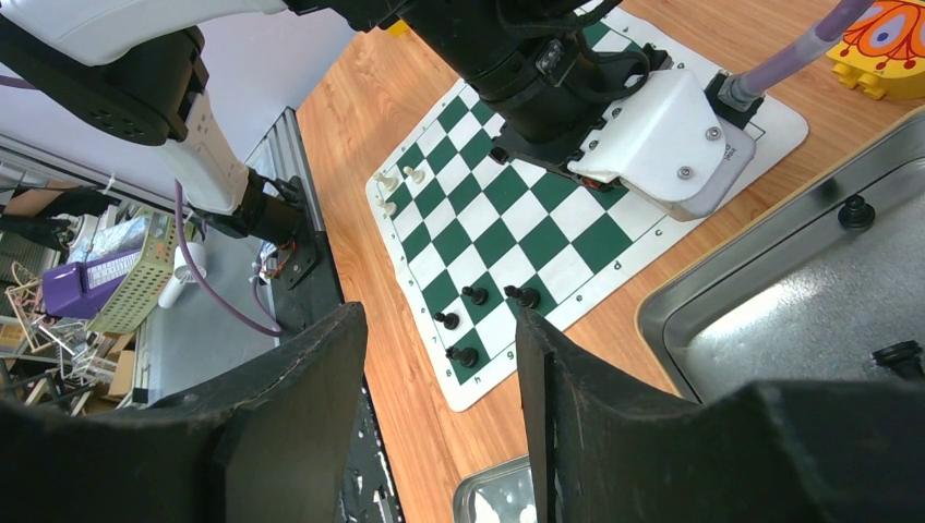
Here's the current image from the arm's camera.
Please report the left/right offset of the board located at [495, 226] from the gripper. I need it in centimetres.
right: 4.0 centimetres

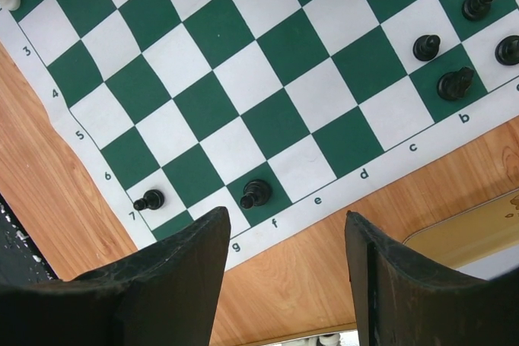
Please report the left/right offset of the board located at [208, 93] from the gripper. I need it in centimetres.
left: 5.8 centimetres

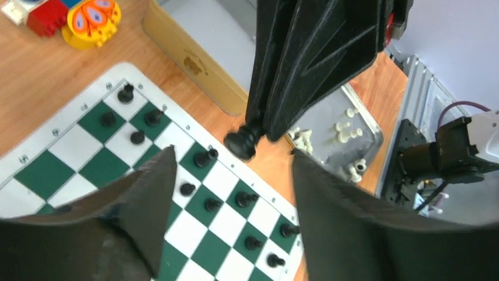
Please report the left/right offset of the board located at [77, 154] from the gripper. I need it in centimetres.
left: 16.1 centimetres

